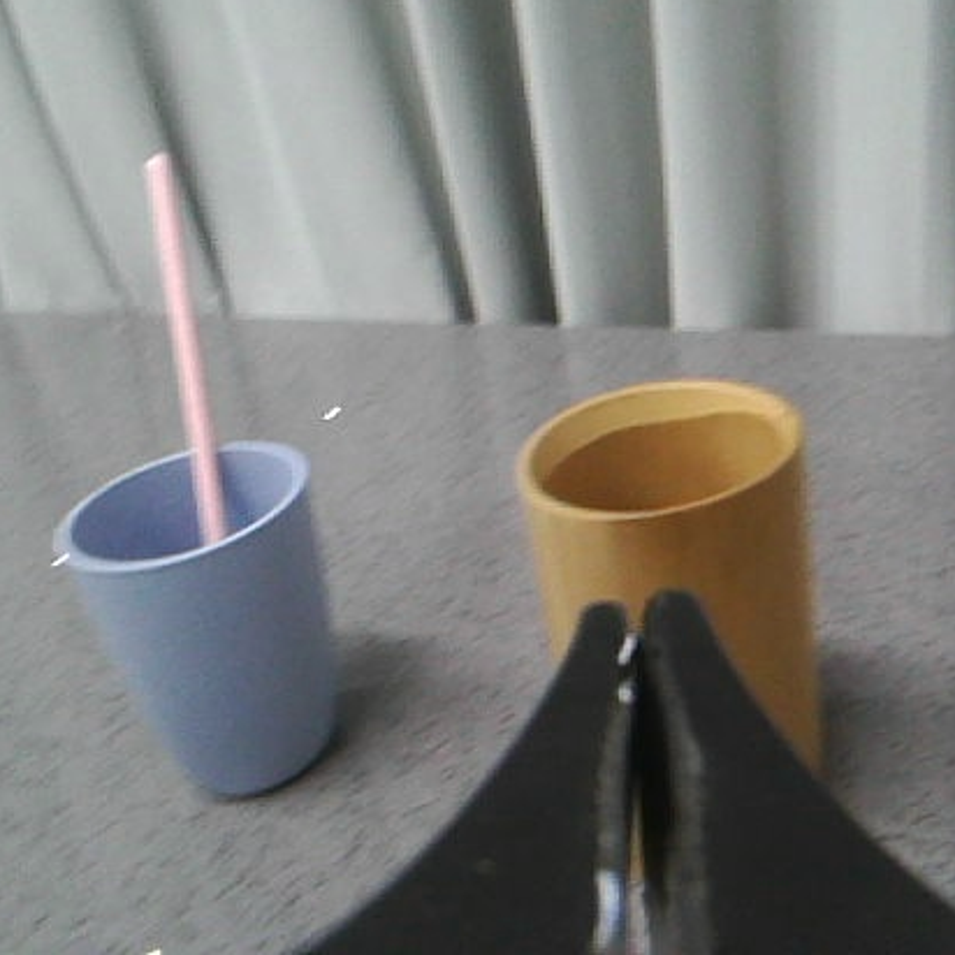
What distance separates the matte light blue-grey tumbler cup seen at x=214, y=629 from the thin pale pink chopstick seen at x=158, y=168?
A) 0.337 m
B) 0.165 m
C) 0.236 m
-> B
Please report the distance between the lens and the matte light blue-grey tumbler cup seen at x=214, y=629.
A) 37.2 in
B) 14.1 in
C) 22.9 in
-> B
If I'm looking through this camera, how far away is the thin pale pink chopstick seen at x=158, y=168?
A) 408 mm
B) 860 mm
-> A
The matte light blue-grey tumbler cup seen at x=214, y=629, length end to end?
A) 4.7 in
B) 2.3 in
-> A
